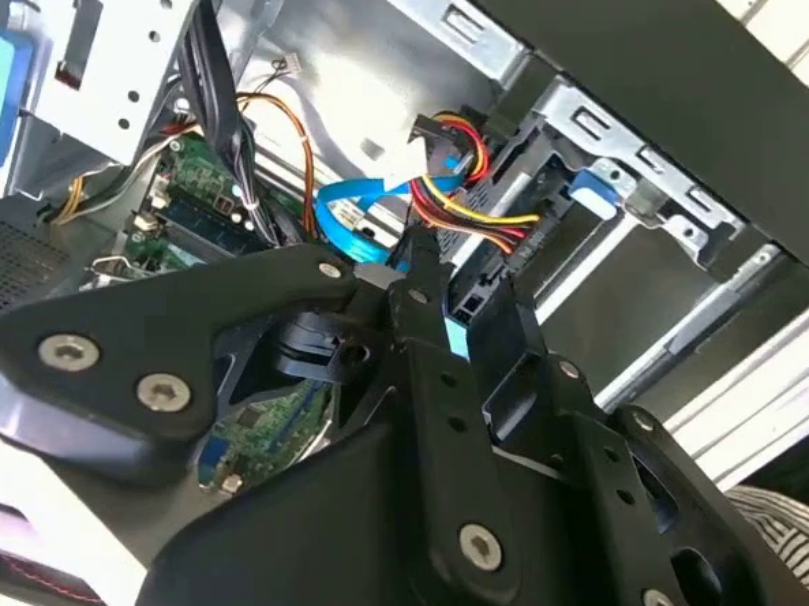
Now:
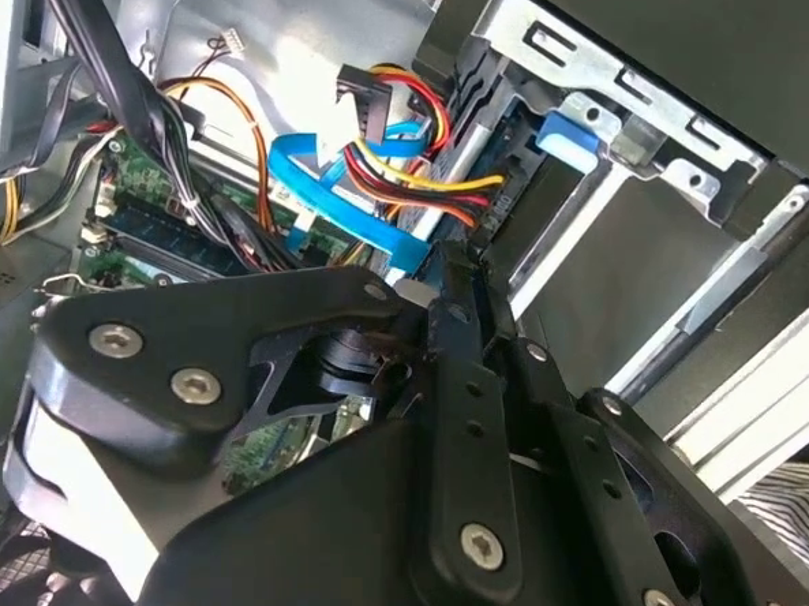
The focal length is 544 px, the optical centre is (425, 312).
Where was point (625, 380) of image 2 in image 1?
[619, 387]
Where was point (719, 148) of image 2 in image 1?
[710, 211]
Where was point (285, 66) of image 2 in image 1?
[337, 89]
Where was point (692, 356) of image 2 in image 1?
[674, 372]
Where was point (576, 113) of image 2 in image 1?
[602, 173]
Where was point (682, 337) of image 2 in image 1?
[668, 356]
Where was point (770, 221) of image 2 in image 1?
[744, 270]
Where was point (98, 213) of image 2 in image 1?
[155, 204]
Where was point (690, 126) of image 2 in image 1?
[689, 193]
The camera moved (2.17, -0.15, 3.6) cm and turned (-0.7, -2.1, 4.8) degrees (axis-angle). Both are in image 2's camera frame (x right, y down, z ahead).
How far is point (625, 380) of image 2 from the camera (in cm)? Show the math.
Same point in image 1: (619, 387)
Lens distortion: small
With the camera's turn undone = (619, 387) rotated by (0.7, 2.1, -4.8) degrees = (647, 364)
Parallax in x = 647 − 625 = 22 px
Pixels from centre = 647 − 425 = 222 px
Depth = (focal length × move right − pixels from centre × move ahead) / parallax = (544 × 2.17 − 222 × 3.6) / 22 = (1180.48 − 799.2) / 22 = 381.28 / 22 = 17.3 cm
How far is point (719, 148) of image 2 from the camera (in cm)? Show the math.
Same point in image 1: (710, 211)
Lens distortion: small
With the camera's turn undone = (710, 211) rotated by (0.7, 2.1, -4.8) degrees = (727, 177)
Parallax in y = 177 − 148 = 29 px
Pixels from centre = 177 − 312 = -135 px
Depth = (focal length × move down − pixels from centre × move ahead) / parallax = (544 × (-0.15) − (-135) × 3.6) / 29 = (-81.6 − (-486)) / 29 = 404.4 / 29 = 13.9 cm
